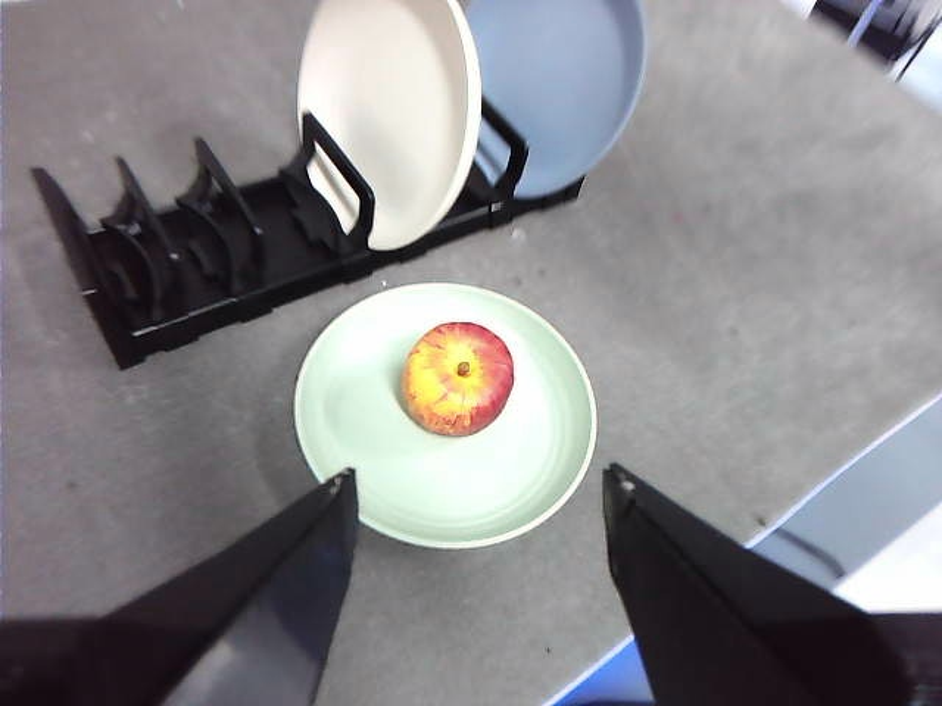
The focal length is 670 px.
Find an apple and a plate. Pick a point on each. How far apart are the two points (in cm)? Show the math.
Apple: pixel (459, 366), depth ≈ 40.4 cm
Plate: pixel (479, 489), depth ≈ 43.0 cm
Offset in the image plane ≈ 8.0 cm
Depth offset = 43.0 - 40.4 = 2.6 cm
Straight-line distance = √(offset in the image plane² + depth offset²) = √(8.0² + 2.6²) = 8.4 cm
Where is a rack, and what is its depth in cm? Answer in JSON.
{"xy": [267, 261], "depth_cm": 45.8}
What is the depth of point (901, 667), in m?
0.053
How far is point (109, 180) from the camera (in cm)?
53.7
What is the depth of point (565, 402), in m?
0.466
